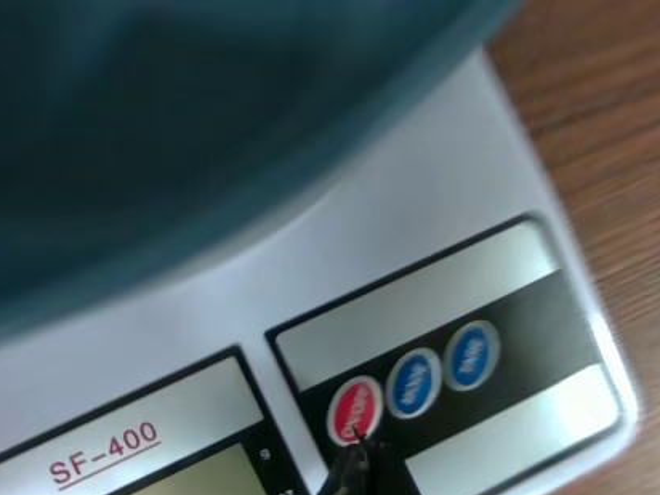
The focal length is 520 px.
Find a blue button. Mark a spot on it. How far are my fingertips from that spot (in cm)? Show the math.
Where the fingertips would meet: pixel (375, 473), depth ≈ 9.5 cm
Blue button: pixel (473, 346), depth ≈ 11.8 cm
Forward = object depth - fingertip depth = 11.8 - 9.5 = 2.3 cm
Right of the fingertips ≈ 2.2 cm
Down from the fingertips ≈ -2.1 cm
Straight-line distance = √(forward² + right² + down²) = √(2.3² + 2.2² + (-2.1)²) = 3.8 cm
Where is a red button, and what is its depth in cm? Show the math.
Position in the image: (356, 406)
Edge pixels: (354, 378), (354, 441)
Size in the image = 441 - 378 = 63 px
Real size ≈ 1.4 cm
Distance from the camera = focal length × real size / size in the image = 520 × 1.4 / 63 = 11.6 cm
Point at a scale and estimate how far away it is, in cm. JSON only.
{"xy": [114, 447], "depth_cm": 10.9}
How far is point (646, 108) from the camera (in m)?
0.150
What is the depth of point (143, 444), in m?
0.109
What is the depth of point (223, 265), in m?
0.113
